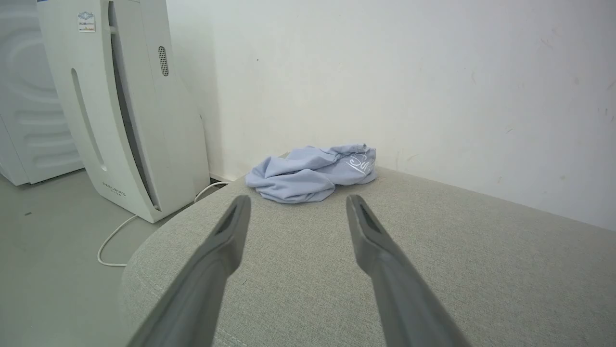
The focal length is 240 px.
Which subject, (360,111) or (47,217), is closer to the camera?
(360,111)

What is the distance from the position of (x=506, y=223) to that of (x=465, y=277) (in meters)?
0.17

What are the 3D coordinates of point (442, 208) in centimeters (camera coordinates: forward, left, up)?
(40.1, -23.0, -6.9)

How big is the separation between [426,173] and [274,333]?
625 millimetres

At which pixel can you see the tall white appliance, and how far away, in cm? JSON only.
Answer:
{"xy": [121, 120], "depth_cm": 68.9}

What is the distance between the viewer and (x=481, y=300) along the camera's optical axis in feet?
0.81

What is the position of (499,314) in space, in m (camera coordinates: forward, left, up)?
(0.235, -0.198, -0.151)

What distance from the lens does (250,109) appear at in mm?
919

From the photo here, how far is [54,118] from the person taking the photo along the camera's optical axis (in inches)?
39.44

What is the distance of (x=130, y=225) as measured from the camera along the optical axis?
34.88 inches

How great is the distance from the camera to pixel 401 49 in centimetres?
61.6

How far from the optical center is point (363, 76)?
2.244 ft

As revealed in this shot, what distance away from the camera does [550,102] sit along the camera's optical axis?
512 millimetres

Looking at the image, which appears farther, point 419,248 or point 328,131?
point 328,131

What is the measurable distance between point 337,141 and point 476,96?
396mm

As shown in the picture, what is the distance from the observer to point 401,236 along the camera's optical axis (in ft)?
1.07

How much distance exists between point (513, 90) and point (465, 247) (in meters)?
0.46

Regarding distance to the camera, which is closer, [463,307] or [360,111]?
[463,307]
